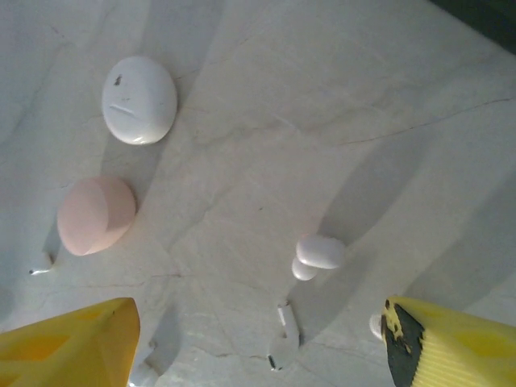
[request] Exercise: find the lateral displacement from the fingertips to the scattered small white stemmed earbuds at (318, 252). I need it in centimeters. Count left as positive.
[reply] -2.6
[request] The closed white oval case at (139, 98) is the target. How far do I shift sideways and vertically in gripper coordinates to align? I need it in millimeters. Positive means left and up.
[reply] (63, 44)
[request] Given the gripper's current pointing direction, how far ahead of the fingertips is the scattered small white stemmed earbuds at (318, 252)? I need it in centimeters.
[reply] 4.5
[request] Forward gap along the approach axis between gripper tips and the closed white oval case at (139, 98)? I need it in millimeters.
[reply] 105
